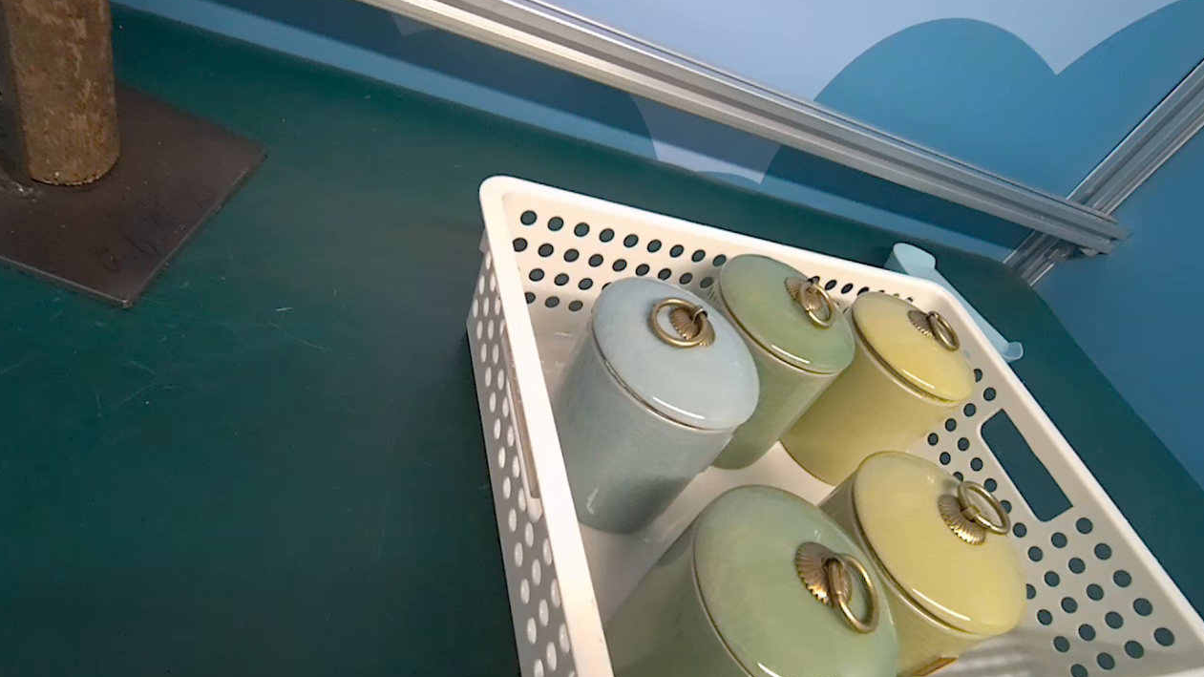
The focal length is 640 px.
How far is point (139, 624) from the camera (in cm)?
20.7
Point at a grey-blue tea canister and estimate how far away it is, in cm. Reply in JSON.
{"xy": [660, 383], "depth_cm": 24.3}
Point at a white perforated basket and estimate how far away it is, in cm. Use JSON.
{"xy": [1111, 638], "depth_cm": 33.3}
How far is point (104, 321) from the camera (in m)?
0.265
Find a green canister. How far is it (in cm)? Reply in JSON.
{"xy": [749, 638], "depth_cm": 18.9}
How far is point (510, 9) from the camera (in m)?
0.425
